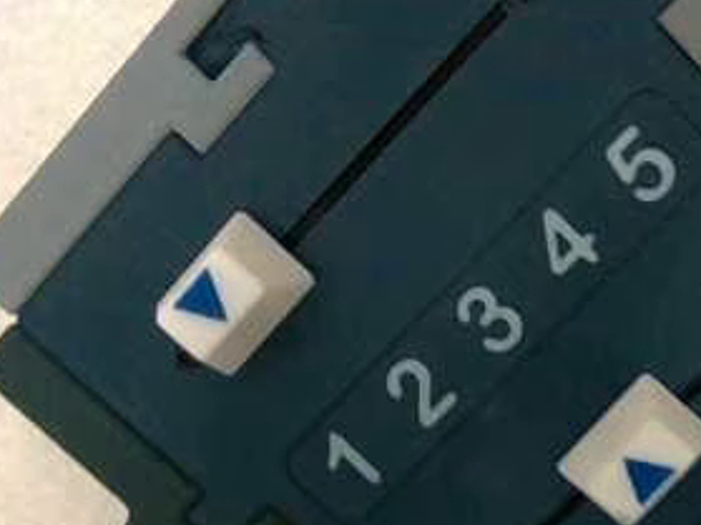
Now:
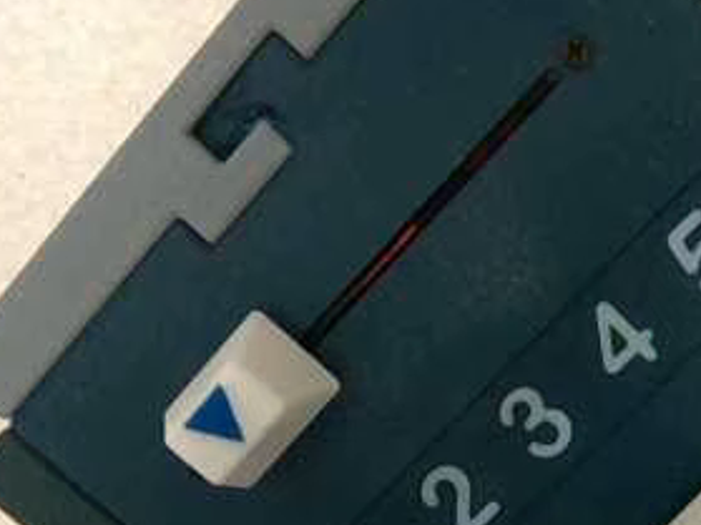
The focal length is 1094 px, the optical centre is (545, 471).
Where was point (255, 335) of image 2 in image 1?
[239, 233]
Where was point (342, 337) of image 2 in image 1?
[318, 239]
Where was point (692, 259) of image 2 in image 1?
[628, 171]
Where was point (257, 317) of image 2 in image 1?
[242, 217]
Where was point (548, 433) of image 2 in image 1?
[501, 329]
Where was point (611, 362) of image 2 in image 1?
[557, 264]
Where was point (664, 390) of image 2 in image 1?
[604, 290]
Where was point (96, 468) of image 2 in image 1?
[93, 360]
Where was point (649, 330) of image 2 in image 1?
[591, 234]
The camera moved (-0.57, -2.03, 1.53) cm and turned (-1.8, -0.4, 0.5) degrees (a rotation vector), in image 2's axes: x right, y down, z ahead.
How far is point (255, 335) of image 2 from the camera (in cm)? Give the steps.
Match in image 1: (239, 233)
Lens distortion: small
With the camera's turn undone = (239, 233) rotated by (1.8, 0.4, -0.5) degrees = (243, 200)
Parallax in y = 200 − 335 = -135 px
Pixels from centre = 200 − 471 = -271 px
Depth = (focal length × move down − pixels from centre × move ahead) ÷ parallax = (1094 × (-2.03) − (-271) × 1.53) ÷ (-135) = (-2220.82 − (-414.63)) ÷ (-135) = -1806.19 ÷ (-135) = 13.4 cm
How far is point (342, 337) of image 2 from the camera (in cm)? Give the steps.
Match in image 1: (318, 239)
Lens distortion: small
With the camera's turn undone = (318, 239) rotated by (1.8, 0.4, -0.5) degrees = (322, 205)
Parallax in y = 205 − 337 = -132 px
Pixels from centre = 205 − 471 = -266 px
Depth = (focal length × move down − pixels from centre × move ahead) ÷ parallax = (1094 × (-2.03) − (-266) × 1.53) ÷ (-132) = (-2220.82 − (-406.98)) ÷ (-132) = -1813.84 ÷ (-132) = 13.7 cm
